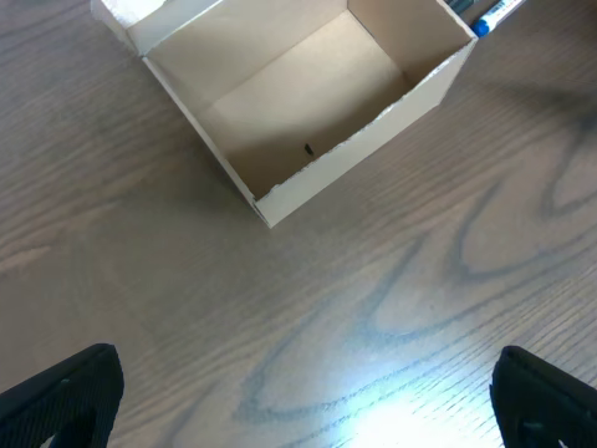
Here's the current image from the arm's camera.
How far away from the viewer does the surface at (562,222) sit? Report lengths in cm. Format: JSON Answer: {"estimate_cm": 34.4}
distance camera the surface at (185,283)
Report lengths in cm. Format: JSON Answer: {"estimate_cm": 35.4}
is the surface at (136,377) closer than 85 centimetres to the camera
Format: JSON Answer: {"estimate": true}
